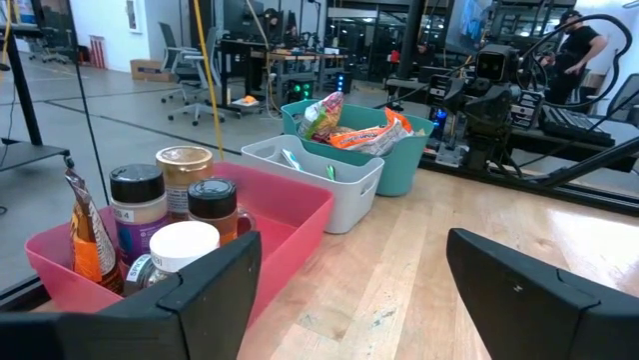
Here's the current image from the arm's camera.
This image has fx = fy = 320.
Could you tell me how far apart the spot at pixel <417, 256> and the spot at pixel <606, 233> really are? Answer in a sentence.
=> Measured in 3D, the distance from the spot at pixel <417, 256> to the spot at pixel <606, 233> is 36.7 cm.
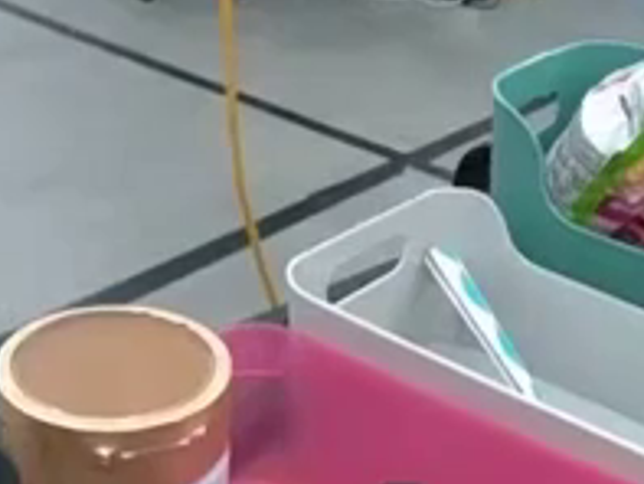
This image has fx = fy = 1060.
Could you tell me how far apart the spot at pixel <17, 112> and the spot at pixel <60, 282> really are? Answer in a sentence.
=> Measured in 3D, the distance from the spot at pixel <17, 112> to the spot at pixel <60, 282> is 87.4 cm.
